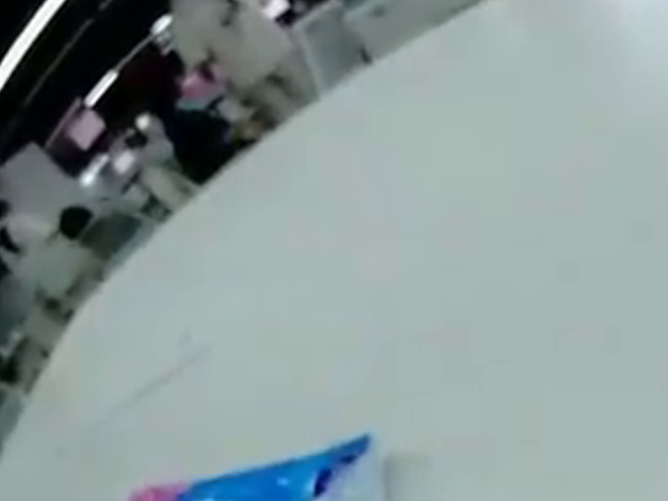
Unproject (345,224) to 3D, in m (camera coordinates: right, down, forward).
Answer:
(0.008, -0.018, 0.338)

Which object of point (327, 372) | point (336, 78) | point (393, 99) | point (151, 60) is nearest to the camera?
point (327, 372)

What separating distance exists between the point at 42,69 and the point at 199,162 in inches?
127.48

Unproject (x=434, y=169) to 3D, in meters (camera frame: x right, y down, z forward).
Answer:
(0.065, -0.055, 0.313)

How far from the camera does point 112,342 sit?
577mm

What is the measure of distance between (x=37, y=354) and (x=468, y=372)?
4.51 metres

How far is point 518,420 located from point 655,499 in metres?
0.05

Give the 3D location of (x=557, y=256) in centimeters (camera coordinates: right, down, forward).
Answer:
(8.9, -0.1, 18.2)

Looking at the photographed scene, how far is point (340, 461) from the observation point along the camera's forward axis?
151 mm

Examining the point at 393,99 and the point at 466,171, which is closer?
the point at 466,171

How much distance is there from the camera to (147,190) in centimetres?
351.2

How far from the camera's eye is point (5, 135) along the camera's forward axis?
13.758ft

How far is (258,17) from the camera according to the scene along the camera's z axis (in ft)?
7.64

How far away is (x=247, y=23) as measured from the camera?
7.588ft

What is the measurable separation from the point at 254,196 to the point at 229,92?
221.1 centimetres

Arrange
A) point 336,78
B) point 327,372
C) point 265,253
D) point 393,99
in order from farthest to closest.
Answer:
point 336,78
point 393,99
point 265,253
point 327,372

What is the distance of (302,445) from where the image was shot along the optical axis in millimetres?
194

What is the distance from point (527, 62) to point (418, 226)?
0.22m

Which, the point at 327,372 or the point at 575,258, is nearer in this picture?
the point at 575,258

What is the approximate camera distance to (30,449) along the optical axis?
561 millimetres

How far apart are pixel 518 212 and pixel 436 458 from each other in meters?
0.13

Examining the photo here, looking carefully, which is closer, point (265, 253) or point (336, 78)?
point (265, 253)

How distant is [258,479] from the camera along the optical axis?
0.16m
